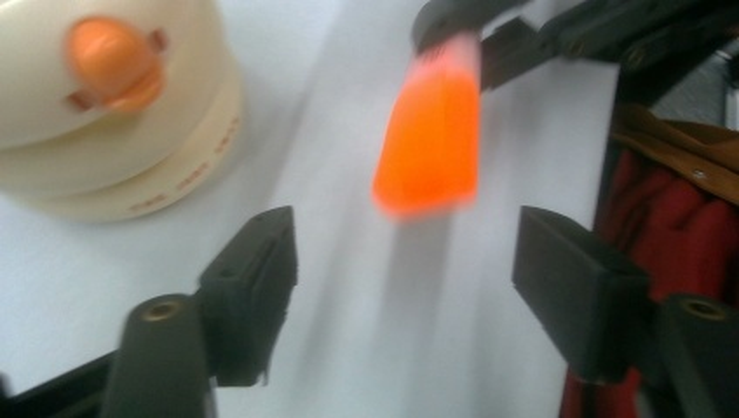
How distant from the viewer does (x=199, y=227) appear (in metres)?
0.159

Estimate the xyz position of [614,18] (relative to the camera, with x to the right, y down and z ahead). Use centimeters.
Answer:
(8.1, -6.3, 12.3)

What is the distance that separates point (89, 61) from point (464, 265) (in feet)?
0.493

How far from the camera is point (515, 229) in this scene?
18.1cm

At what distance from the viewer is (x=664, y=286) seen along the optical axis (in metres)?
0.225

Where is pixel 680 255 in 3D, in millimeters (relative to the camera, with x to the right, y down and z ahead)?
(193, 29, 230)

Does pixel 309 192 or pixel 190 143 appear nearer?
pixel 190 143

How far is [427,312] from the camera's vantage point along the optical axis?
164 millimetres

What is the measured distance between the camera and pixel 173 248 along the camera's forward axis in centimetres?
15.5

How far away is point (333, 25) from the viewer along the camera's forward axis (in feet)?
0.649

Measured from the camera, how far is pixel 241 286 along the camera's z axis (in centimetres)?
6.5

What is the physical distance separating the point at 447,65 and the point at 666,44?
0.075 metres

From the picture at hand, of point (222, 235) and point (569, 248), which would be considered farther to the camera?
point (222, 235)

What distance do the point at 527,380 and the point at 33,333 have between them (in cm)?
19.7

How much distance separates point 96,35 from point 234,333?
0.067 metres

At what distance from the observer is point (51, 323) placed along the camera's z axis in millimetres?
141

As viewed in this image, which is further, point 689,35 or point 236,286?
point 689,35
